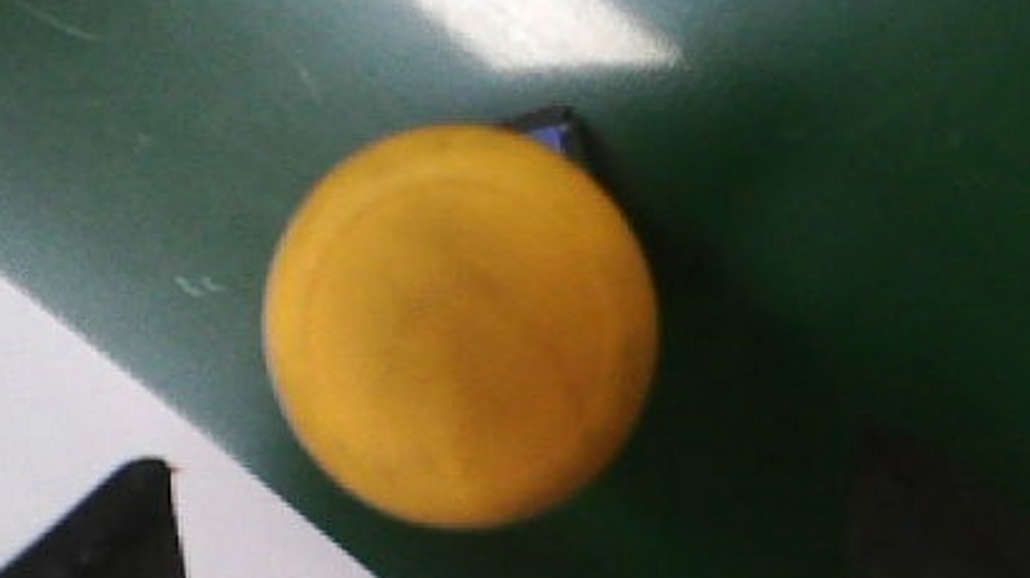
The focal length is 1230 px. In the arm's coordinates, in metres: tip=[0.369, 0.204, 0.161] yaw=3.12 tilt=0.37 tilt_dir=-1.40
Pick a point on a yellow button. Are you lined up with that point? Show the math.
Yellow button: pixel (466, 322)
Where the gripper would land: (530, 532)
Error right in the picture: about -0.005 m
Error up in the picture: about 0.021 m
Picture right, in the arm's axes = (cos(yaw), sin(yaw)) = (cos(3.12), sin(3.12)) = (-1.000, 0.022)
Picture up, in the arm's axes = (-sin(yaw), cos(yaw)) = (-0.022, -1.000)
Move = error right * picture right + error up * picture up = -0.005 * (-1.000, 0.022) + 0.021 * (-0.022, -1.000) = (0.005, -0.021) m
Target = tip + move = (0.369, 0.204) + (0.005, -0.021) = (0.374, 0.183) m
Distance to move = sqrt(0.005^2 + (-0.021)^2) = 0.022 m
Lined up (within 0.02 m)? 0.022 >= 0.02, so no
